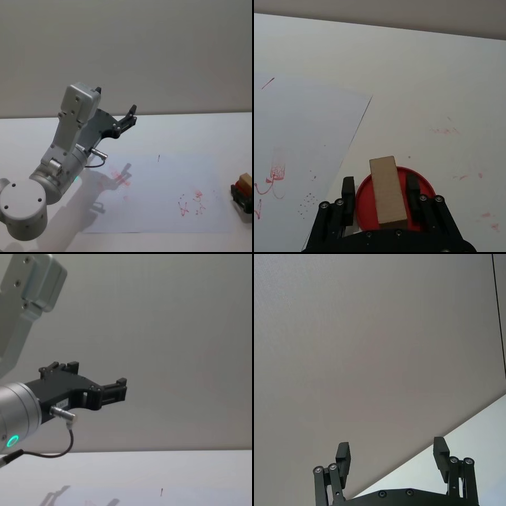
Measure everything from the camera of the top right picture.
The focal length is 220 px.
Measure how far the spot at (390,84) and the spot at (418,219) are from each other.
1: 17.4 cm 2: 26.5 cm
1
Which one is more in the foreground, the spot at (390,84) or the spot at (412,146)?
1: the spot at (390,84) 2: the spot at (412,146)
2
In terms of distance to the camera, which is greater: the spot at (298,180) or the spot at (342,46)?
1: the spot at (298,180) 2: the spot at (342,46)
2
Could you estimate how far the spot at (424,169) is from the camera?
1: 71.3 cm 2: 30.2 cm 3: 46.4 cm 4: 19.7 cm
4
Which is at a greater distance from the camera, the spot at (455,212) or the spot at (418,219)?
1: the spot at (418,219) 2: the spot at (455,212)
2
Measure the spot at (298,180) to the spot at (424,169), straight line.
1: 22.2 cm 2: 11.0 cm 3: 5.5 cm
2
How far does the spot at (412,146) sit from the spot at (342,46)?
1: 30.6 cm 2: 7.9 cm 3: 12.4 cm 4: 19.5 cm
4
